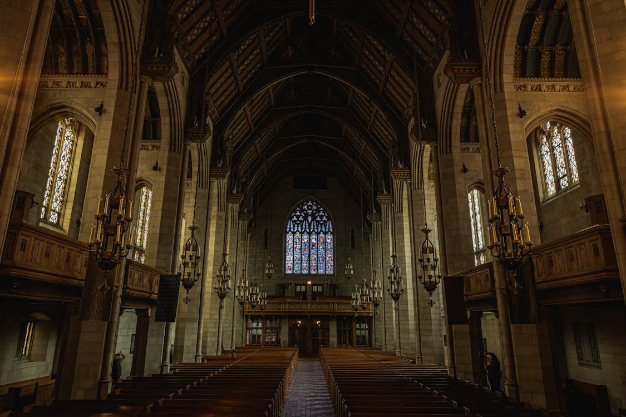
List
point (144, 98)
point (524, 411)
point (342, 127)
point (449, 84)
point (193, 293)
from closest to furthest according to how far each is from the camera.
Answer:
point (524, 411) → point (144, 98) → point (449, 84) → point (193, 293) → point (342, 127)

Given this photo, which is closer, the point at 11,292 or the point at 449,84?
the point at 11,292

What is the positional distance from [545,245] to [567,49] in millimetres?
7998

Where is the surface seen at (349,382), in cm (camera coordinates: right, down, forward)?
(88, 419, 974)

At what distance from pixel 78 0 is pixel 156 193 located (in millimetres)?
6135

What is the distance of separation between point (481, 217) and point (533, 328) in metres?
10.8

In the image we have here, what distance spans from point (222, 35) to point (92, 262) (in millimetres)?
11291

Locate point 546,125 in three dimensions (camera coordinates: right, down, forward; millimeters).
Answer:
(8709, -3108, 15164)

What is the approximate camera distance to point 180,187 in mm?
14672

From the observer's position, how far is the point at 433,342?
16844 mm

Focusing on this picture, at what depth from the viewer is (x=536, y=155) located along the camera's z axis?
15734mm

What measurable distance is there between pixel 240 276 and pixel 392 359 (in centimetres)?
1438

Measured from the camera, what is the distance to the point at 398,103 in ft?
64.3

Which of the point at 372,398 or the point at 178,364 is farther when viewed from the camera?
the point at 178,364

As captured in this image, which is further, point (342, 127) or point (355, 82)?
point (342, 127)

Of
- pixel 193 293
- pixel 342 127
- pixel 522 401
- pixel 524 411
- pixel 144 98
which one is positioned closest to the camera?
pixel 524 411

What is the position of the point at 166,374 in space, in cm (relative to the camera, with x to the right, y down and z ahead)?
(-406, 461, 1126)

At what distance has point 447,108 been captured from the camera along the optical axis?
14.5 meters

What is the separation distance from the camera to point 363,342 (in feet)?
101

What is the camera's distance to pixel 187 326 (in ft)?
56.0

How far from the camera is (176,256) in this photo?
14156 millimetres

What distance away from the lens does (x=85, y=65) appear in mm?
12781

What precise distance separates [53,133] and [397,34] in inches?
534
